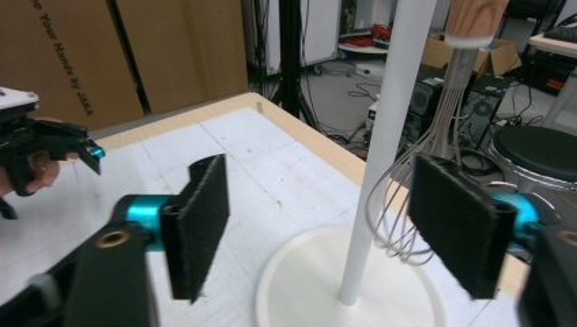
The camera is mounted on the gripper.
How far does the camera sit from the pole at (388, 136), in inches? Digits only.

8

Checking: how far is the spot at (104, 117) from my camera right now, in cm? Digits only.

180

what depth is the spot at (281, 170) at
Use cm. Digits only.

53

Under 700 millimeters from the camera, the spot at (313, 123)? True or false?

false

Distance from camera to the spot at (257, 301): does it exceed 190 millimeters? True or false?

true

